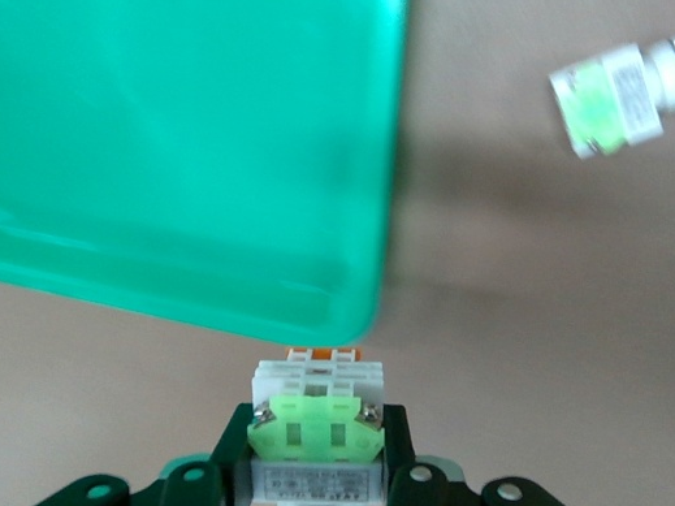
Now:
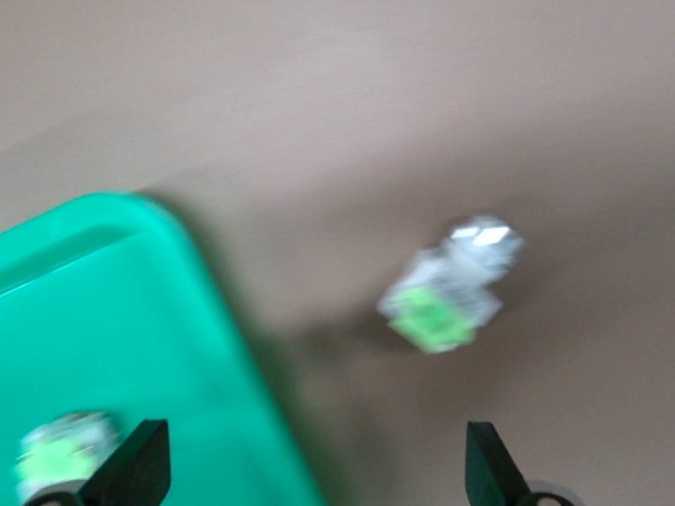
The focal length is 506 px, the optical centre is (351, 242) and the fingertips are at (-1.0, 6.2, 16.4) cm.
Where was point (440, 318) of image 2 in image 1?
[600, 112]
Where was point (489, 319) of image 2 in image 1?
[641, 141]
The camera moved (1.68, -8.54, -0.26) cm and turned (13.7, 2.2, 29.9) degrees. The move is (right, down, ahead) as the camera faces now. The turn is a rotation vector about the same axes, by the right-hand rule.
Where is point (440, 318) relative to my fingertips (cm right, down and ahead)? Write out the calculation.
In image 1: (600, 112)
Lens distortion: small
With the camera's turn undone = (600, 112) rotated by (-13.7, -2.2, -29.9) degrees = (503, 138)
Parallax in y = 138 - 318 = -180 px
Pixels from centre = 138 - 242 = -104 px
Depth = (focal length * move down - pixels from centre * move ahead) / parallax = (506 * (-8.54) - (-104) * (-0.26)) / (-180) = (-4321.24 - 27.04) / (-180) = -4348.28 / (-180) = 24.2 cm
Right of the camera = (x - centre x) * depth / focal length = (440 - 351) * 24.2 / 506 = 4.3 cm
Down from the camera = (y - centre y) * depth / focal length = (318 - 242) * 24.2 / 506 = 3.6 cm
Offset = (right, down, depth) - fingertips = (4.3, 3.6, 24.2) - (-1.0, 6.2, 16.4) = (5.3, -2.6, 7.8) cm
Would the fingertips close on that exact spot? no
